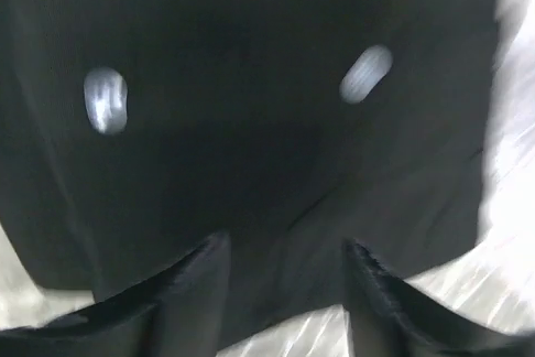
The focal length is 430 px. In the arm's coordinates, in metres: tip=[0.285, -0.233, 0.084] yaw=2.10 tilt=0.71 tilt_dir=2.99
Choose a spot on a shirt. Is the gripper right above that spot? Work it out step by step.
Shirt: at (248, 92)
Spot straight below the gripper: (237, 201)
Gap right in the picture ≈ 0.004 m
Gap up in the picture ≈ 0.047 m
Picture right, in the arm's axes = (cos(yaw), sin(yaw)) = (cos(2.10), sin(2.10)) = (-0.505, 0.863)
Picture up, in the arm's axes = (-sin(yaw), cos(yaw)) = (-0.863, -0.505)
Move = gap right × picture right + gap up × picture up = 0.004 × (-0.505, 0.863) + 0.047 × (-0.863, -0.505) = (-0.043, -0.020) m
New position = tip + move = (0.285, -0.233) + (-0.043, -0.020) = (0.242, -0.253) m
Distance to move = √((-0.043)² + (-0.020)²) = 0.047 m
Lined up (within 0.02 m)? 0.047 ≥ 0.02, so no
